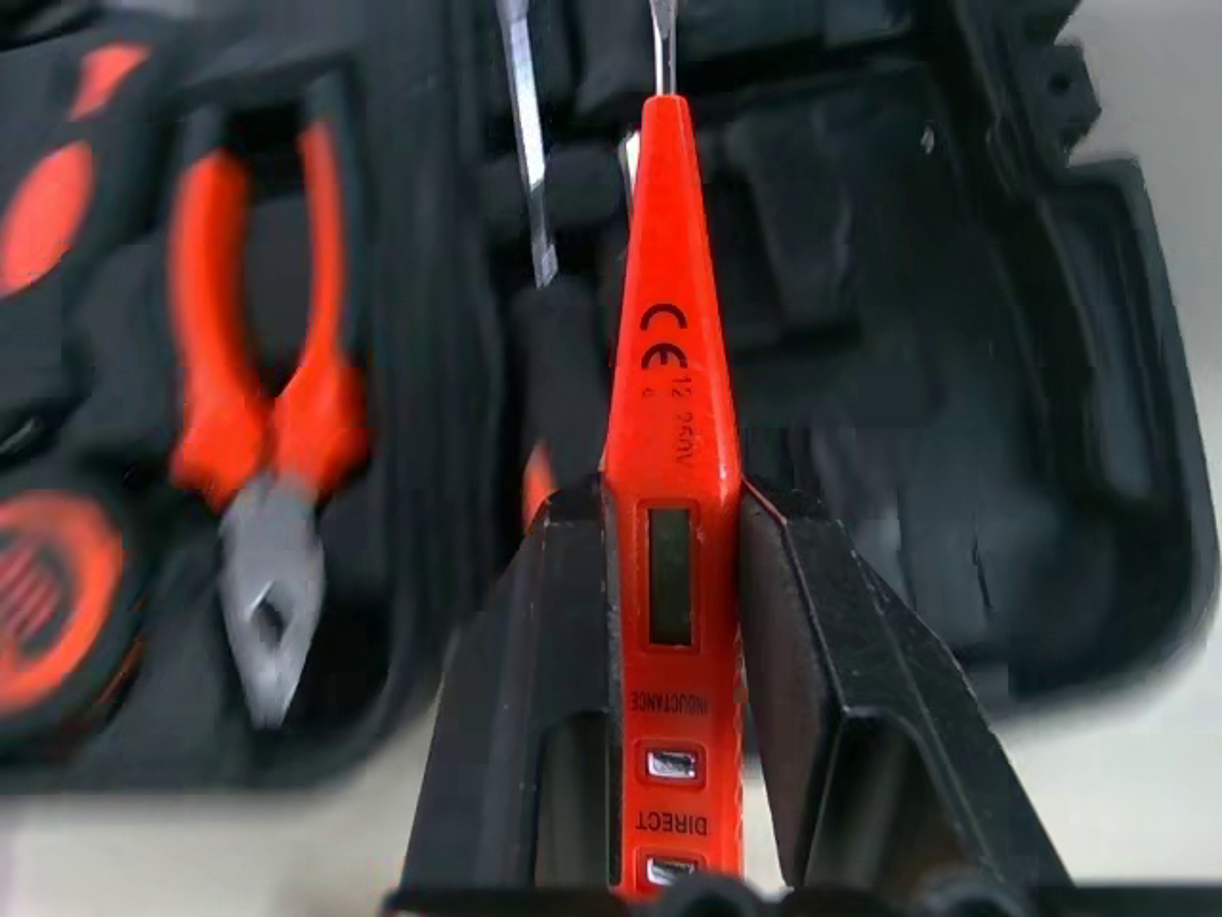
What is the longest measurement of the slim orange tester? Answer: The real-world length of the slim orange tester comes to approximately 10.4 centimeters.
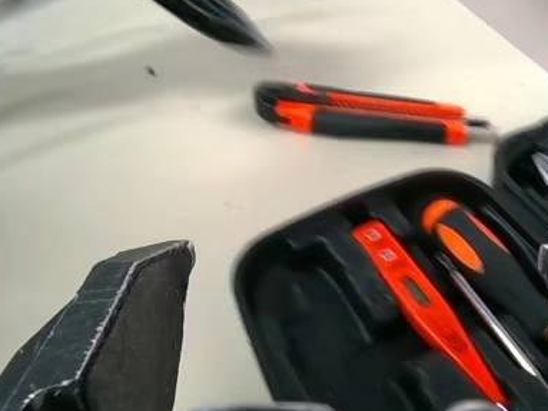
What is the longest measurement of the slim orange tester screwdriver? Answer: The real-world length of the slim orange tester screwdriver comes to approximately 10.3 centimeters.
